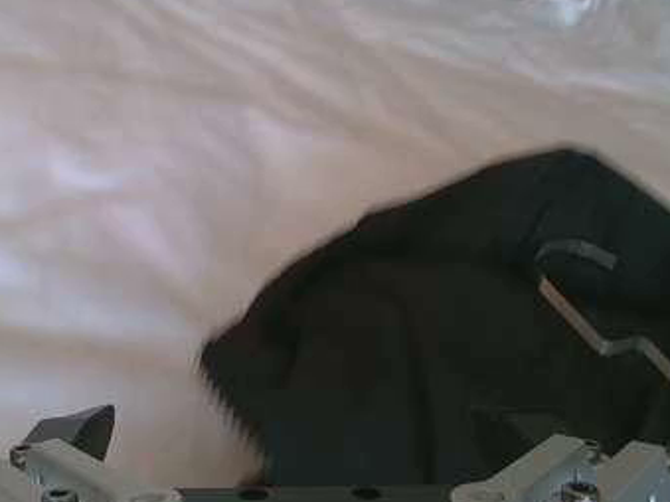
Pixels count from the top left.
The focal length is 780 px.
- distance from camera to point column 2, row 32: 24.3 in.
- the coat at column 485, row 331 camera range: 13.7 in.
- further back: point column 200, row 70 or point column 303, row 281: Point column 200, row 70.
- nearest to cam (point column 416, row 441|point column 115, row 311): Point column 416, row 441.
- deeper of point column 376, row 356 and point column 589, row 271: Point column 589, row 271.
